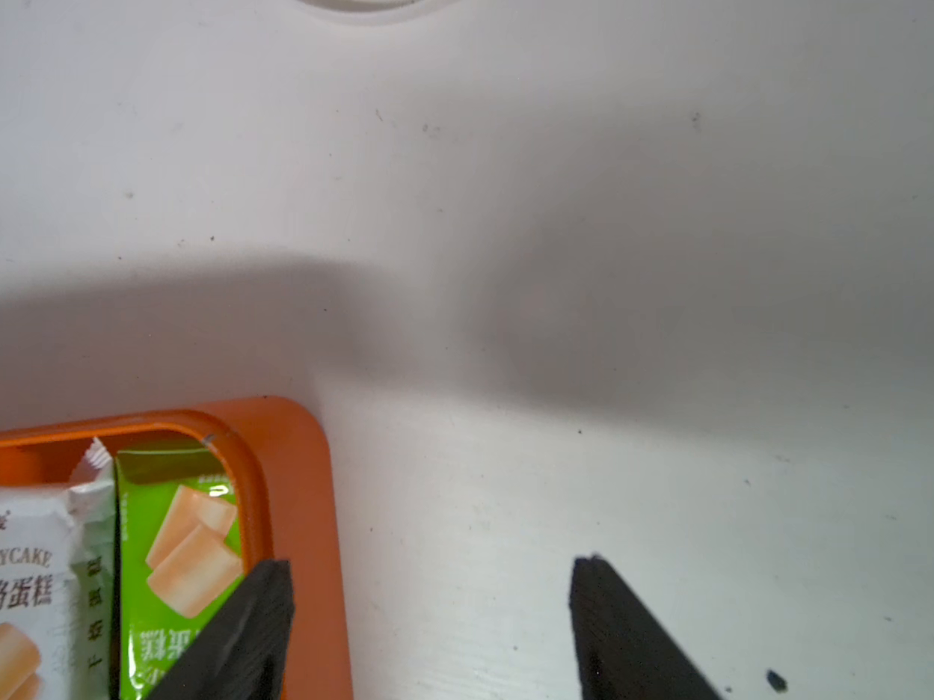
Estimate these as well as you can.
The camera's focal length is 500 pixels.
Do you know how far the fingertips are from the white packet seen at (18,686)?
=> That's about 4.5 in.
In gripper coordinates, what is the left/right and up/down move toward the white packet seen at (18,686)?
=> To center the white packet seen at (18,686) on the tool axis, the gripper moves 4.0 in left and 1.9 in down.
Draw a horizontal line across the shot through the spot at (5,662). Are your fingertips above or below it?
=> In the shot, the fingertips are above the spot at (5,662).
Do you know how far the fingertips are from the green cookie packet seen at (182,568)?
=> That's about 2.8 in.
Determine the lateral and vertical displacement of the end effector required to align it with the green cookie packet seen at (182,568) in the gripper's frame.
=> It's 2.5 in left and 1.1 in down in the gripper's frame.
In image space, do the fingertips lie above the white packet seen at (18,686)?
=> Yes.
